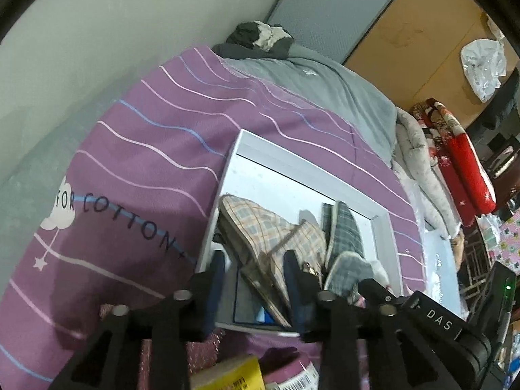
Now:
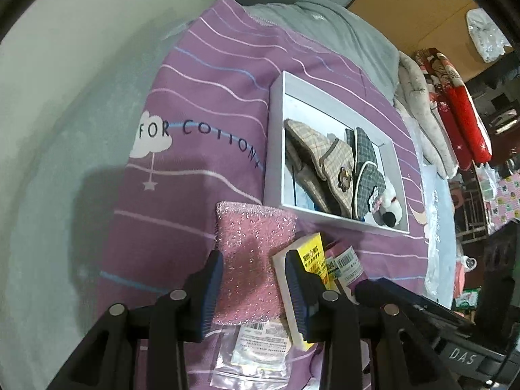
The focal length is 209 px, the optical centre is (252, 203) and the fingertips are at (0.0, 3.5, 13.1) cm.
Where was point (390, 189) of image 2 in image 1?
[382, 276]
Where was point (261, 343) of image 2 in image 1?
out of view
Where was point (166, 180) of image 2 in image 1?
[54, 263]
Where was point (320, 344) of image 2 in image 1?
out of view
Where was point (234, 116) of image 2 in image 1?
[158, 190]
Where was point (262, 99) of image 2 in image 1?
[209, 166]
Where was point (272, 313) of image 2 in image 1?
out of view
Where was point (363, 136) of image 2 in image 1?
[344, 214]
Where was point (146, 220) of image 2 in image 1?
[24, 300]
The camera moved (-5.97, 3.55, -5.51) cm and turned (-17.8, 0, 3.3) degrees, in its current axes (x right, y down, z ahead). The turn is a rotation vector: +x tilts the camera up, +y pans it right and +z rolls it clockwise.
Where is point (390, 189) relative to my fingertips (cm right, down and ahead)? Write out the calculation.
In image 1: (382, 276)
Lens distortion: too large to triangulate
Estimated depth ≈ 27.7 cm
Right of the camera ≈ 21.9 cm
Down from the camera ≈ -2.2 cm
From the fingertips = (right, down, depth) - fingertips = (21.9, -2.2, 27.7) - (0.0, 3.5, 13.1) = (21.9, -5.7, 14.6) cm
Between the fingers? no
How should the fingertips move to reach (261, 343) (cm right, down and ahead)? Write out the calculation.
In image 1: out of view, so can't triangulate
Estimated depth ≈ 15.8 cm
Right of the camera ≈ 0.8 cm
Down from the camera ≈ 12.6 cm
From the fingertips = (right, down, depth) - fingertips = (0.8, 12.6, 15.8) - (0.0, 3.5, 13.1) = (0.8, 9.1, 2.7) cm
Between the fingers? no
